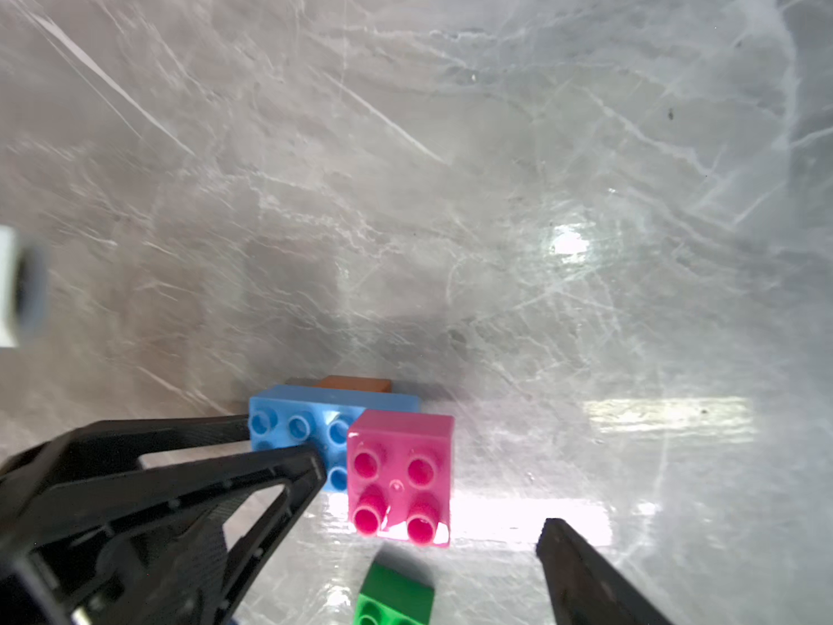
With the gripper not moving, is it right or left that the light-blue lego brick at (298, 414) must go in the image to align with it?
right
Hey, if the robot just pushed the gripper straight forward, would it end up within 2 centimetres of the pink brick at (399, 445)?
yes
